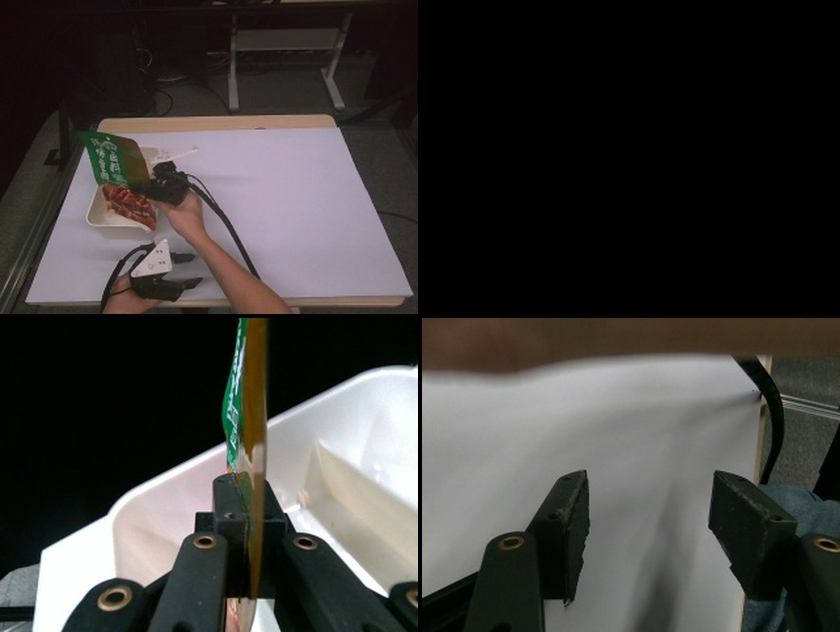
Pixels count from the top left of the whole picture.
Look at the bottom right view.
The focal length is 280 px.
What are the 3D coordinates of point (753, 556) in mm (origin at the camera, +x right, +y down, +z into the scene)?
(33, 22, 76)

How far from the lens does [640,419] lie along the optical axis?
197 millimetres

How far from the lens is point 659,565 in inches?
5.24

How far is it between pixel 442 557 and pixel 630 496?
0.098 meters

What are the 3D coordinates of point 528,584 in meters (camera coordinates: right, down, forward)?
(-0.020, 0.021, 0.053)

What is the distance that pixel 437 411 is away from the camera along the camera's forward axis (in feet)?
0.653

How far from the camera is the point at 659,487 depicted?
0.529 feet

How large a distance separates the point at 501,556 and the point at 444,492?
123 millimetres

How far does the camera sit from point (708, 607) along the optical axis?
122 millimetres

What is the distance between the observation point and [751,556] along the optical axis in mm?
77

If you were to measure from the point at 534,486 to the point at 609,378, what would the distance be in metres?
0.112

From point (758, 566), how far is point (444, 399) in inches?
9.15

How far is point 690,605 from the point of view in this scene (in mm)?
122

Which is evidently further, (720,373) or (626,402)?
(720,373)

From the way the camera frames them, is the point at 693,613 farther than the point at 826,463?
No

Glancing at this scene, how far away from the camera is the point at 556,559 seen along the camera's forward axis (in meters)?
0.072

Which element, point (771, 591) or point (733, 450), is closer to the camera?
point (771, 591)
